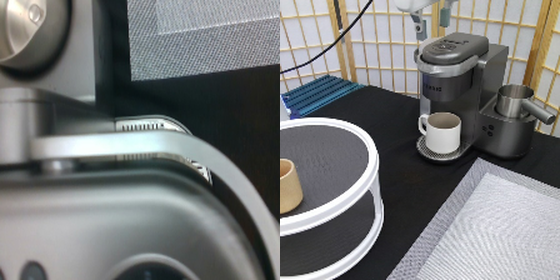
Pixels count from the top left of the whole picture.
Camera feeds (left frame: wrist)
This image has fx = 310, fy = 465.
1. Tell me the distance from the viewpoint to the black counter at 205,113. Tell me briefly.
Close to 43.0 cm.
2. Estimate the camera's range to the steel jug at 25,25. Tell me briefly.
35.5 cm from the camera.
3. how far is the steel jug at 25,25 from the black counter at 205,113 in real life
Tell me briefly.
approx 24.2 cm
